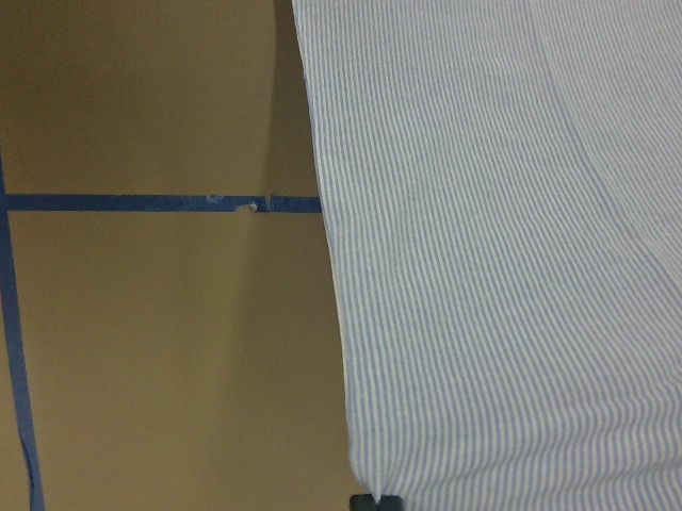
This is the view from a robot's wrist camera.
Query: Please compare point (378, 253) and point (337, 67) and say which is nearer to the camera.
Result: point (378, 253)
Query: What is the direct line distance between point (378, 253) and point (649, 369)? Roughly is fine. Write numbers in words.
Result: one hundred thirty-nine millimetres
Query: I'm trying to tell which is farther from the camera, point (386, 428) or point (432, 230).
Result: point (432, 230)
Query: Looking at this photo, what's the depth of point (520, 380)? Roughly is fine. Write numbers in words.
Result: two hundred fifteen millimetres
